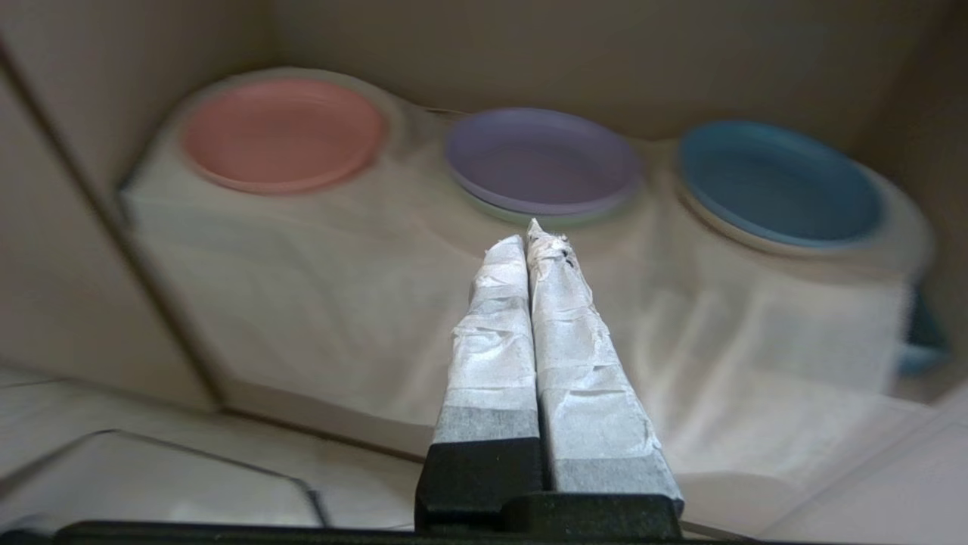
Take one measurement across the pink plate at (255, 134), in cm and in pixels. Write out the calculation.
Physical span ≈ 20.4 cm
Edges: (181, 134), (389, 134)
Apparent span = 389 − 181 = 208 px
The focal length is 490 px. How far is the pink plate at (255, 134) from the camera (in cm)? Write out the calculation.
Depth = focal length × physical span / apparent span = 490 × 20.4 / 208 = 48.1 cm
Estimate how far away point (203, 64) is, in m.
0.558
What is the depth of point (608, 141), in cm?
51.8
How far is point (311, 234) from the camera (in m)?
0.442
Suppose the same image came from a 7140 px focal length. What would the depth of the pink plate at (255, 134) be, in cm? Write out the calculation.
Depth = focal length × physical span / apparent span = 7140 × 20.4 / 208 = 700.3 cm
